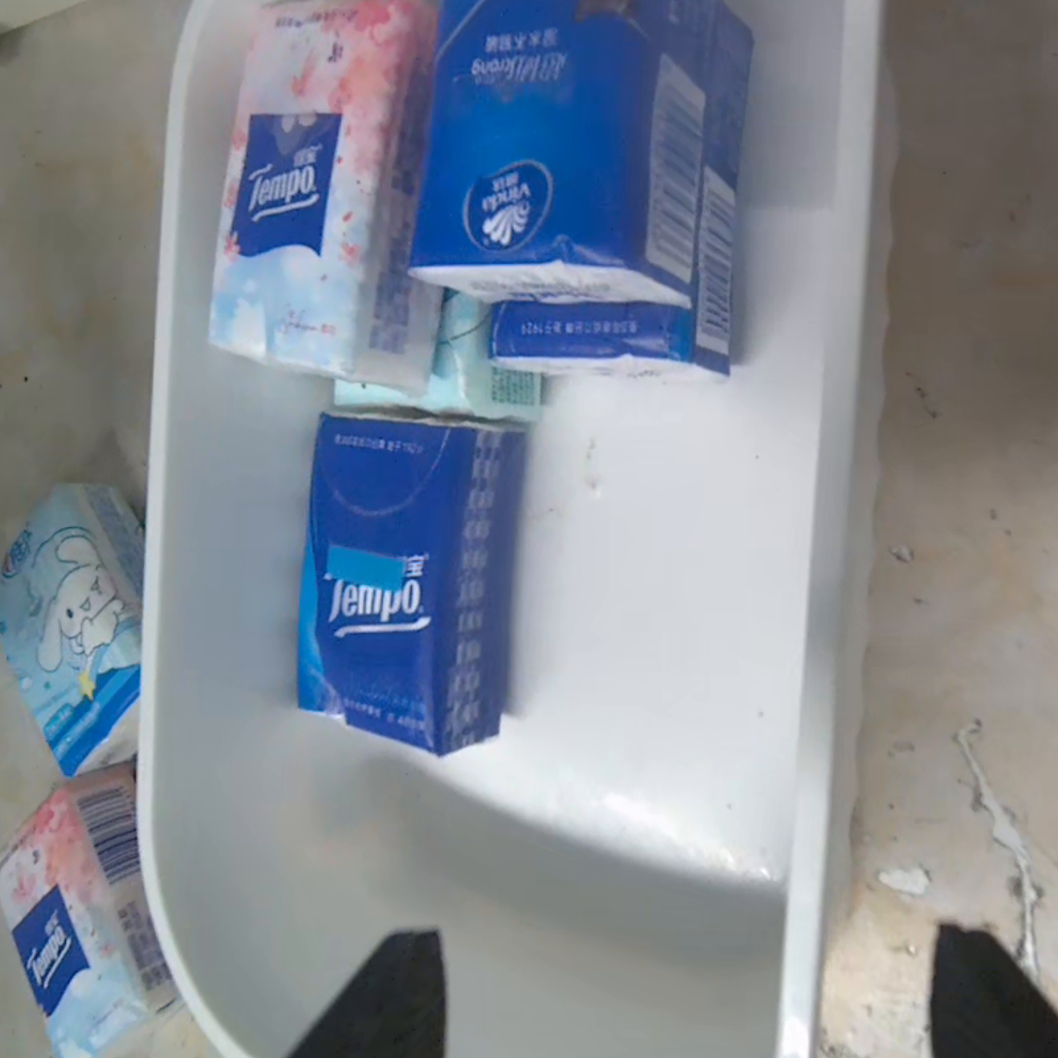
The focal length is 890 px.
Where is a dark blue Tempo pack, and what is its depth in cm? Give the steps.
Pixel: (408, 583)
Edge pixels: (301, 576), (513, 592)
Size in the image = sqrt((513 - 301)^2 + (592 - 576)^2) = 213 px
Real size ≈ 5.4 cm
Depth = focal length * real size / size in the image = 890 * 5.4 / 213 = 22.6 cm
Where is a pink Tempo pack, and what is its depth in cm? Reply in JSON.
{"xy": [311, 184], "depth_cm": 18.2}
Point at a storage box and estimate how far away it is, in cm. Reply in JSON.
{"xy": [654, 662], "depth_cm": 21.6}
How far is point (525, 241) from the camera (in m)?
0.159
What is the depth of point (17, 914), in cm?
28.5
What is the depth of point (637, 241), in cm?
15.5
